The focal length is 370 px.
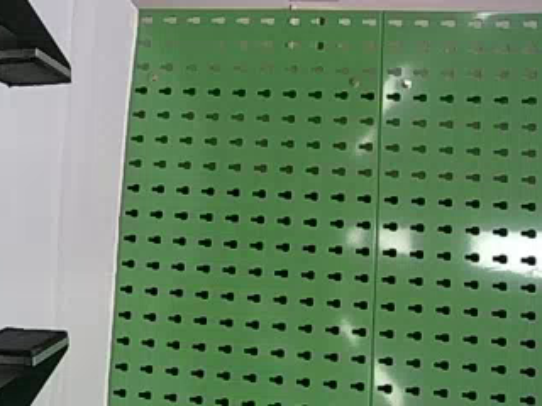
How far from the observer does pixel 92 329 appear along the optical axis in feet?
2.241

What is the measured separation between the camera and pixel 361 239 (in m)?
0.720

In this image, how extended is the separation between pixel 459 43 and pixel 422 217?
1.153 ft

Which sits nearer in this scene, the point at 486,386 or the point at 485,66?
the point at 486,386

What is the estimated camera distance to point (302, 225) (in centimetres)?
72.2

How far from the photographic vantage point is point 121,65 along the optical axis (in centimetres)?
72.6

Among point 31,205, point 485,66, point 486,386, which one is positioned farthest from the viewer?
point 485,66

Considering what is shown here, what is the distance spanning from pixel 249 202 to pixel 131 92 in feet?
1.108

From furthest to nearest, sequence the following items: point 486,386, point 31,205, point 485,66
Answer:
point 485,66 → point 486,386 → point 31,205

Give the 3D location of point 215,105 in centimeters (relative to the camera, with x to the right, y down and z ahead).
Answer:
(-11.2, -19.8, 73.7)

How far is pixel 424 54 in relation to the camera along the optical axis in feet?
2.443

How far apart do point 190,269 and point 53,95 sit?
42.0 centimetres

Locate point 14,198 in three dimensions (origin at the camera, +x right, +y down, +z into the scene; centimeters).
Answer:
(-40.6, -0.7, 54.3)

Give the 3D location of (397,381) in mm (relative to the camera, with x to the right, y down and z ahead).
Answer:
(232, 331, 693)

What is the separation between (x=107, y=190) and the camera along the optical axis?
70.9 centimetres

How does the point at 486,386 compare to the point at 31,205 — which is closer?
the point at 31,205

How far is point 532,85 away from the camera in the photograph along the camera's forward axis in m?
0.741

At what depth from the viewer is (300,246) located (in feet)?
2.363

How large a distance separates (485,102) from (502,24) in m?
0.161

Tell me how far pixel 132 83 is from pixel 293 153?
14.33 inches

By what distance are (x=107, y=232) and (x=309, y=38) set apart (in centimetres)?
56.8

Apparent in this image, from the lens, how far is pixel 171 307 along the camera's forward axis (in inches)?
29.90
